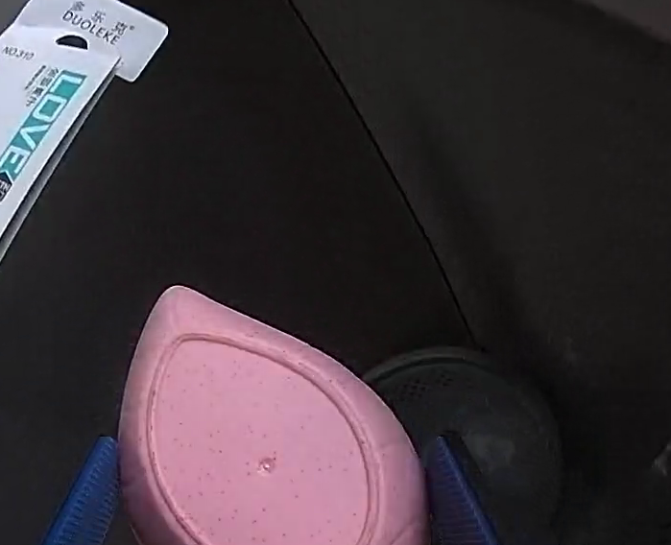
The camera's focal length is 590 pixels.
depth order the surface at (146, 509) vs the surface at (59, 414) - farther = surface at (59, 414)
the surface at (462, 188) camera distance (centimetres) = 37.9
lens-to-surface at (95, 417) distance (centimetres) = 46.2
